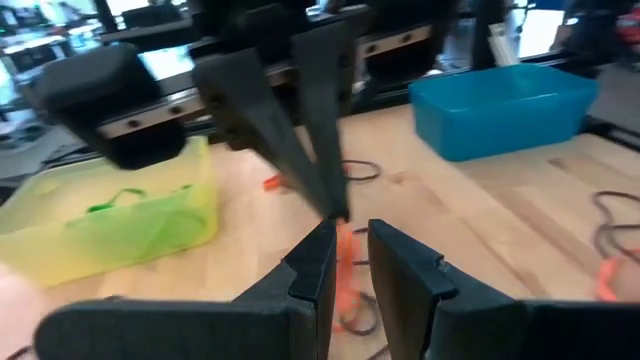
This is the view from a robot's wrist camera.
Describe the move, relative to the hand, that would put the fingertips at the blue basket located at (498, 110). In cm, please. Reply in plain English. To bring the fingertips to the blue basket located at (498, 110), the gripper must move 18 cm right, 1 cm up and 26 cm forward.
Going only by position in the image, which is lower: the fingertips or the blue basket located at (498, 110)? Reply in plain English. The fingertips are lower in the image.
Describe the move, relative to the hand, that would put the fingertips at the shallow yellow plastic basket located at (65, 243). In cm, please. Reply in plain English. To bring the fingertips to the shallow yellow plastic basket located at (65, 243), the gripper must move 23 cm left, 8 cm down and 14 cm forward.
